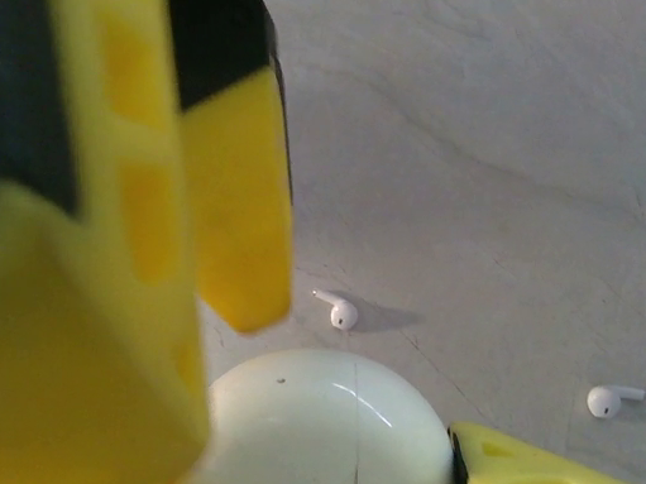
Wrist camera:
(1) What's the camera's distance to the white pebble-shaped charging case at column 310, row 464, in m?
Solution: 0.07 meters
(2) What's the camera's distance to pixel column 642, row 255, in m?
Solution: 0.32 meters
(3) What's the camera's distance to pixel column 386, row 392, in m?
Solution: 0.08 meters
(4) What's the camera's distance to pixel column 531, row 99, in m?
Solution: 0.40 meters
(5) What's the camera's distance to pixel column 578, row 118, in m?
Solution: 0.39 meters
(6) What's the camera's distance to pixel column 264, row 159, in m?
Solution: 0.11 meters
